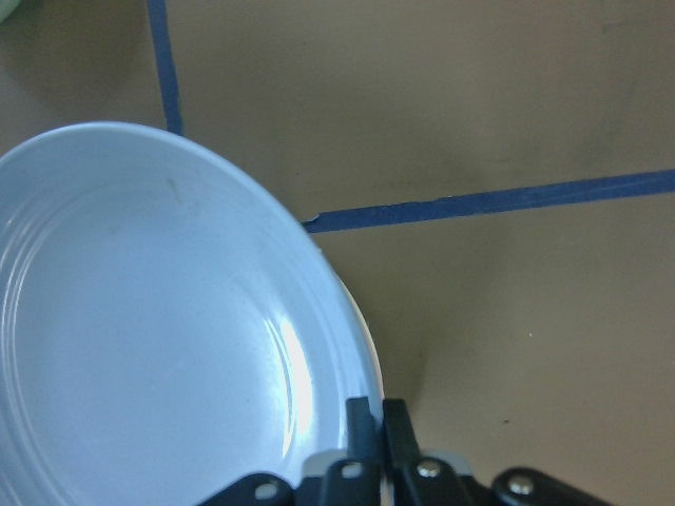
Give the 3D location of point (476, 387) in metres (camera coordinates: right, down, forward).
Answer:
(0.066, 0.068, 0.242)

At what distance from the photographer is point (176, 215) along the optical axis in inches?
8.14

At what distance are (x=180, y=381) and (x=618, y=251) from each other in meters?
0.20

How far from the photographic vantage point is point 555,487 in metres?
0.11

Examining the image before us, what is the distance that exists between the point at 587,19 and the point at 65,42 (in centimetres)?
26.2

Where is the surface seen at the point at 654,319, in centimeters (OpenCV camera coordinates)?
(14.0, 3.2, 21.9)

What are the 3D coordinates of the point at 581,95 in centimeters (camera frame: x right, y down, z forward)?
(10.5, -6.8, 21.4)

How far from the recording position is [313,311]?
19.4 centimetres

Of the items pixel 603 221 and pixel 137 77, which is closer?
pixel 603 221

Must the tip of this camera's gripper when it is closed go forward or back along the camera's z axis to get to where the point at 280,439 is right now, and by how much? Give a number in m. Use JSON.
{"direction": "forward", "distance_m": 0.044}

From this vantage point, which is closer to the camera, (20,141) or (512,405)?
(512,405)

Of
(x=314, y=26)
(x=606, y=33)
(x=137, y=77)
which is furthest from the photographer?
(x=137, y=77)

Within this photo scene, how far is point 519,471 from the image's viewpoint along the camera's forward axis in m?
0.11

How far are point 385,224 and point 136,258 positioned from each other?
0.381 feet

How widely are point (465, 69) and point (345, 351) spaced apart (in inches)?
5.49

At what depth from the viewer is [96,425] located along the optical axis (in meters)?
0.22

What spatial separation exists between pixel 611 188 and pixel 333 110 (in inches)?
5.20

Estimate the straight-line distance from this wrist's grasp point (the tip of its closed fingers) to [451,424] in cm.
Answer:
10.2

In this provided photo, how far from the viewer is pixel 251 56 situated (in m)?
0.24

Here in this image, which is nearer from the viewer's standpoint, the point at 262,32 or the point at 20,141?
the point at 262,32

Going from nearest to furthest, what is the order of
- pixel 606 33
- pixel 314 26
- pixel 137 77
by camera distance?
1. pixel 606 33
2. pixel 314 26
3. pixel 137 77

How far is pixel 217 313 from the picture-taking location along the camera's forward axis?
0.21m

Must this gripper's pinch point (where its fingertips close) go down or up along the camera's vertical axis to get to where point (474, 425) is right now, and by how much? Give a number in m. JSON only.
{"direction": "down", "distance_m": 0.028}

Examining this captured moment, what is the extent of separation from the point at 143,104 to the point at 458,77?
0.16 meters

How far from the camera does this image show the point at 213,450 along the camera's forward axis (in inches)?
8.31

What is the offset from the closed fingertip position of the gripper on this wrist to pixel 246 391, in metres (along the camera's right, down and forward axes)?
(-0.052, 0.001, 0.048)

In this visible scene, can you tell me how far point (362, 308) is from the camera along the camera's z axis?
249 millimetres
